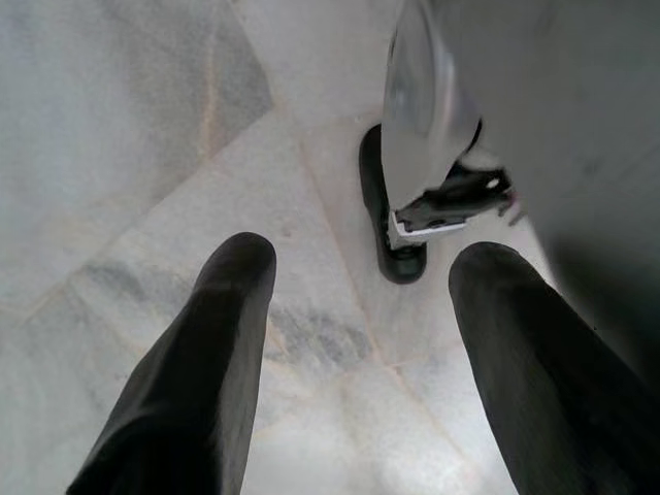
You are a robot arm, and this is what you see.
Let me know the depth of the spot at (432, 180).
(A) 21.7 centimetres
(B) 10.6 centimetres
A
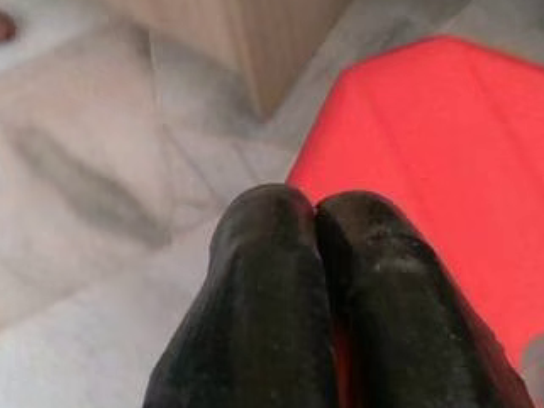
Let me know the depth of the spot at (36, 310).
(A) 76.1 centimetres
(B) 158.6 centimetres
A
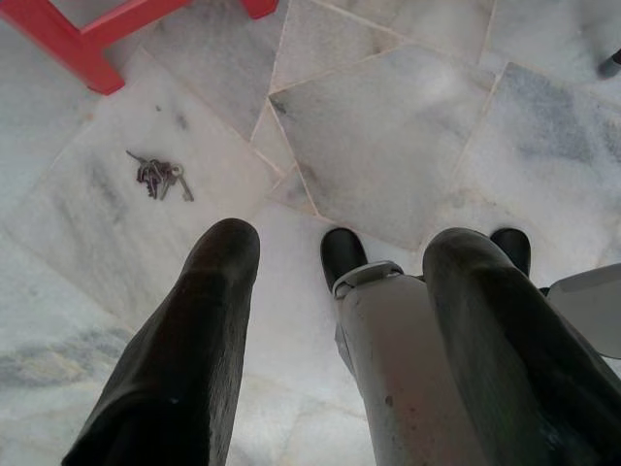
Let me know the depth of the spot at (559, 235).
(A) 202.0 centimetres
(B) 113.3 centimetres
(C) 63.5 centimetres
C
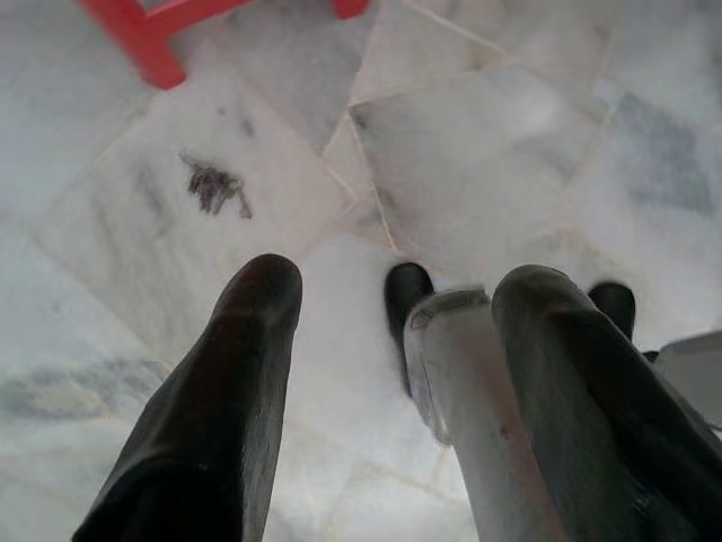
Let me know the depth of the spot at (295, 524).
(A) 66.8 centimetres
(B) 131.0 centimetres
A
